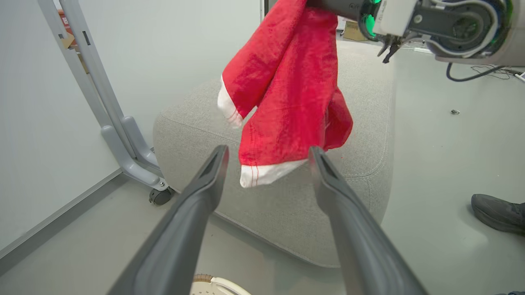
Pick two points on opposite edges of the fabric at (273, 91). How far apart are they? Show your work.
Physical span ≈ 12.8 cm
Endpoints: (217, 100), (336, 82)
Span in the image = √((336 − 217)² + (100 − 82)²) = 120 px
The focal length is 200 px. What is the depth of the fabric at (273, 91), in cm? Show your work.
Distance from the camera = focal length × physical span ÷ span in the image = 200 × 12.8 ÷ 120 = 21.3 cm
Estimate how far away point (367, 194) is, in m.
0.319
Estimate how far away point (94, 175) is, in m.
0.614
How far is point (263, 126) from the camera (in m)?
0.207
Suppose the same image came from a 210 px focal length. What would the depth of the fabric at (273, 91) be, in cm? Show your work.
Distance from the camera = focal length × physical span ÷ span in the image = 210 × 12.8 ÷ 120 = 22.4 cm
